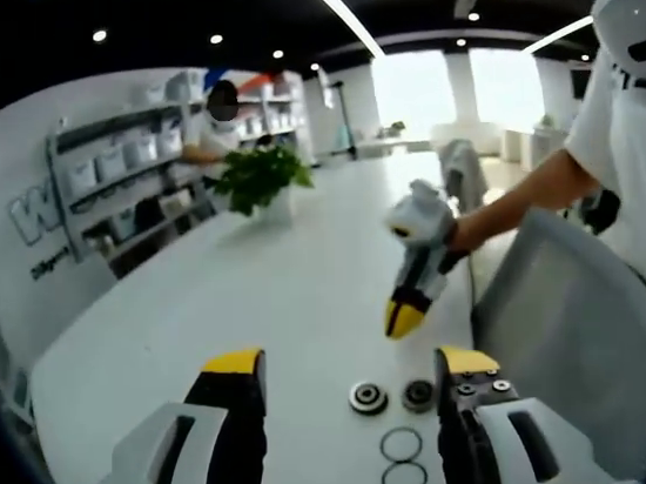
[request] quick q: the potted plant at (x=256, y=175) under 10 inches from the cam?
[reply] no
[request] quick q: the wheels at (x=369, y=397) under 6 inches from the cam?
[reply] no
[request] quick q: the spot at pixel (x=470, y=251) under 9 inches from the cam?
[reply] no
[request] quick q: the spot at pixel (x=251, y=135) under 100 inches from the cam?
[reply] no
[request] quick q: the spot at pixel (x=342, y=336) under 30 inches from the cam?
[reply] yes
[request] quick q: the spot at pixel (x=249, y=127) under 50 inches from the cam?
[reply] no
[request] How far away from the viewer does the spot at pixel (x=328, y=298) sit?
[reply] approximately 18.0 inches
